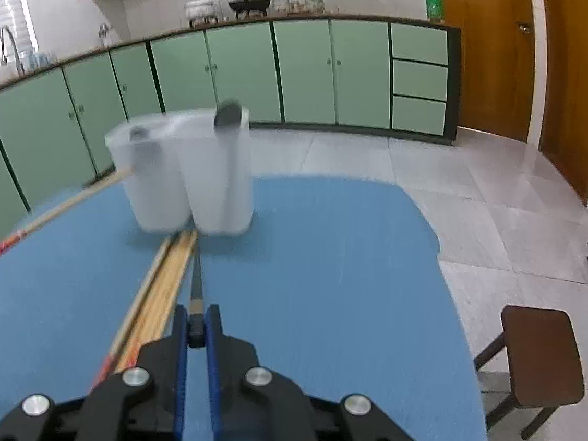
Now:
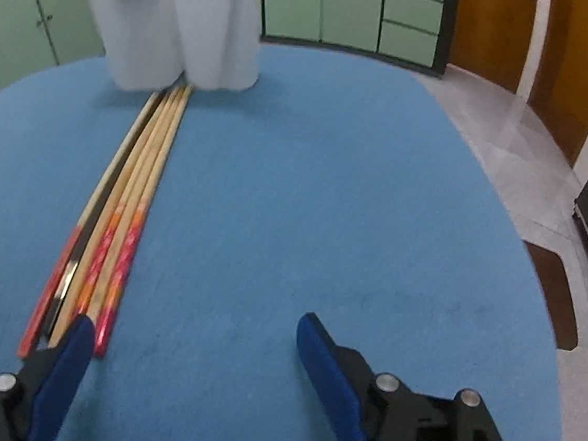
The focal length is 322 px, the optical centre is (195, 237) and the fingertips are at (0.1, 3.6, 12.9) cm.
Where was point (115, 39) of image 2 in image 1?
[134, 188]
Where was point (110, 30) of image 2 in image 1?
[129, 180]
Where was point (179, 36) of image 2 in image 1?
[186, 191]
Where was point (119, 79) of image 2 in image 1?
[139, 219]
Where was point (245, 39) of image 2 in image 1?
[240, 192]
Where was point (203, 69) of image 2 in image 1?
[207, 216]
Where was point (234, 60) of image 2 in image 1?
[232, 209]
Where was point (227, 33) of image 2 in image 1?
[225, 189]
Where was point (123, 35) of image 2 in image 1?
[140, 186]
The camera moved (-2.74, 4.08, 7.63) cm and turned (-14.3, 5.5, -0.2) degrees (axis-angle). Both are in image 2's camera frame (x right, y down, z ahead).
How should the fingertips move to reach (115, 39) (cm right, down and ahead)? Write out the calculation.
In image 1: (134, 188)
Lens distortion: too large to triangulate
Depth ≈ 24.2 cm
Right of the camera ≈ -7.2 cm
Down from the camera ≈ -17.8 cm
From the fingertips = (right, down, depth) − fingertips = (-7.2, -17.8, 24.2) − (0.1, 3.6, 12.9) = (-7.3, -21.4, 11.3) cm
Between the fingers? no
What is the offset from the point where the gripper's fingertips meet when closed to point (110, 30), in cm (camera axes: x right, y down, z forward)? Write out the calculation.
In image 1: (129, 180)
Lens distortion: too large to triangulate
Depth ≈ 23.5 cm
Right of the camera ≈ -7.6 cm
Down from the camera ≈ -18.5 cm
From the fingertips = (right, down, depth) − fingertips = (-7.6, -18.5, 23.5) − (0.1, 3.6, 12.9) = (-7.7, -22.1, 10.6) cm
Between the fingers? no
